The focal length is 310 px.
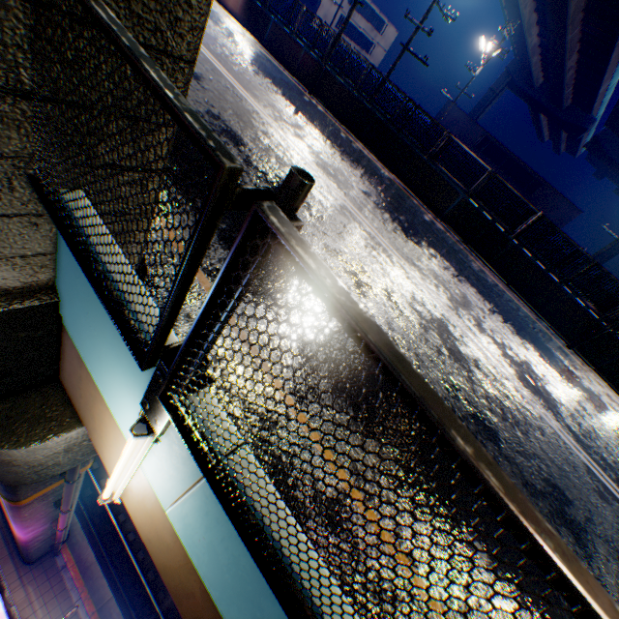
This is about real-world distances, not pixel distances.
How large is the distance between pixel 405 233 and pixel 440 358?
522 centimetres

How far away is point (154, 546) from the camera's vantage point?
2957 millimetres

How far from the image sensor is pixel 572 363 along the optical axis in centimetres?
1106

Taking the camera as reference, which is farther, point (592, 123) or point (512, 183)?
point (592, 123)

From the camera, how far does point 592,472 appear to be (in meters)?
6.67

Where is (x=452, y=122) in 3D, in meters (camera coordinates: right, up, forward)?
(16.45, 21.58, 35.69)

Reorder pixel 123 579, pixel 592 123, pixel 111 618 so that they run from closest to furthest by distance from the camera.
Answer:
pixel 111 618, pixel 123 579, pixel 592 123

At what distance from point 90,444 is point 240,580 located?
3.35 metres

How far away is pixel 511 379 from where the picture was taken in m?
7.40

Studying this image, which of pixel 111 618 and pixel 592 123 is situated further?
pixel 592 123

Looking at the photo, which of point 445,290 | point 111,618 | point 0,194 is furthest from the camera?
point 111,618

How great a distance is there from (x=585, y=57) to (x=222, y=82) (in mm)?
41793

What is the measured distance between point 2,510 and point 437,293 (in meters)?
19.1

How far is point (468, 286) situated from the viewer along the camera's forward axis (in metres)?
10.1

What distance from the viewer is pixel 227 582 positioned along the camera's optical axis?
6.50ft

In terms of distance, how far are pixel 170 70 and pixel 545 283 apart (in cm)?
1449

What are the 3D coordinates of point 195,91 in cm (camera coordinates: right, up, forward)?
(-296, 569, 807)

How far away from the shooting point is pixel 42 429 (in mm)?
3297

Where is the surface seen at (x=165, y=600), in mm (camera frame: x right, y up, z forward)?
(-6827, -13814, 14711)

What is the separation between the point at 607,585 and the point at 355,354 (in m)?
5.11

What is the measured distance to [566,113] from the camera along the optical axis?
4722 cm

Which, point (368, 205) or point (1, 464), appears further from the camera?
point (368, 205)

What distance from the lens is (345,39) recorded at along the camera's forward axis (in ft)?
156
